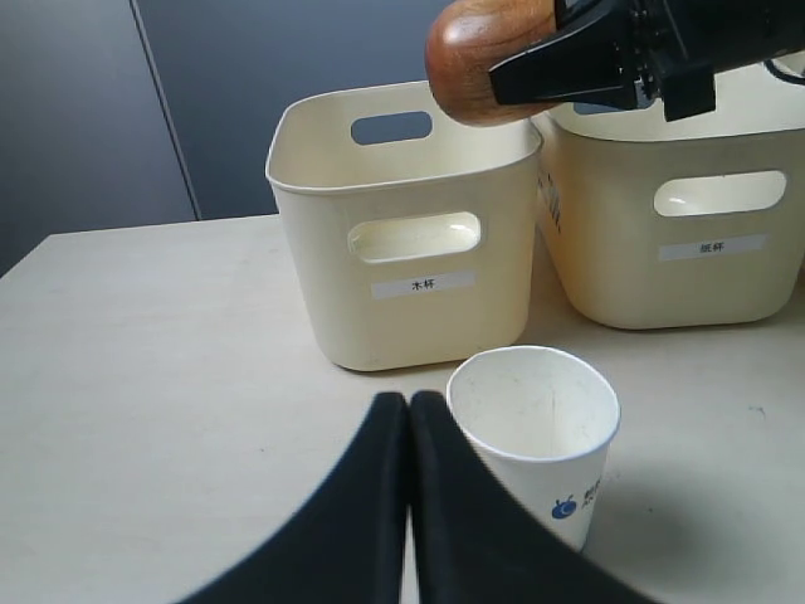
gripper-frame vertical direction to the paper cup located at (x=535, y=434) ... Down.
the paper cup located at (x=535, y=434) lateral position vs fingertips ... 6.9 cm right.
